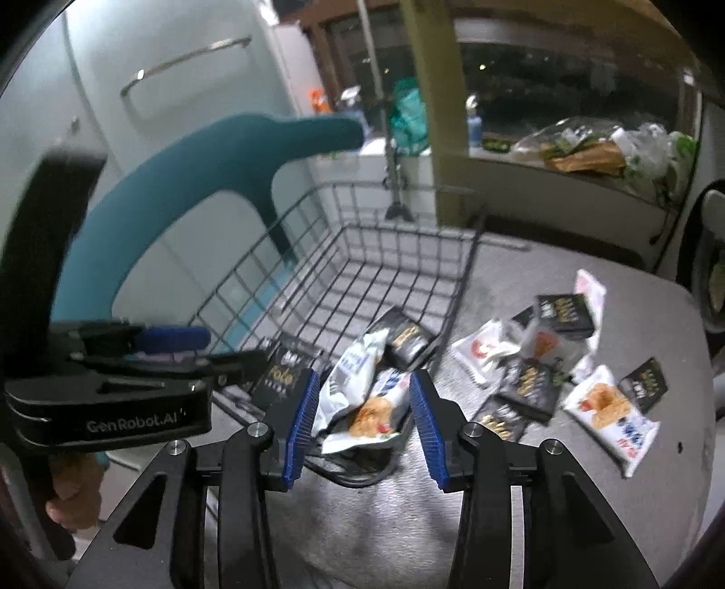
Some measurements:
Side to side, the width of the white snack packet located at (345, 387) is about 1.3 inches.
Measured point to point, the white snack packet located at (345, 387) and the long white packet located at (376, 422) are 1.4 inches apart.
